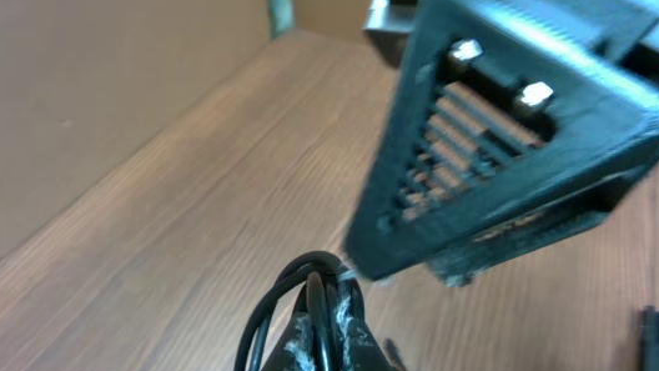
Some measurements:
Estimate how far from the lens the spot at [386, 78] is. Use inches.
31.1 in
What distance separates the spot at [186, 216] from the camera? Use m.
0.579 m
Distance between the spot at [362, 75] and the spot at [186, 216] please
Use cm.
43.2 cm
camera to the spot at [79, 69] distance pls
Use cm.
55.2 cm
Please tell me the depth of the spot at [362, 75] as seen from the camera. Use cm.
79.7 cm
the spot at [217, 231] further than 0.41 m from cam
yes
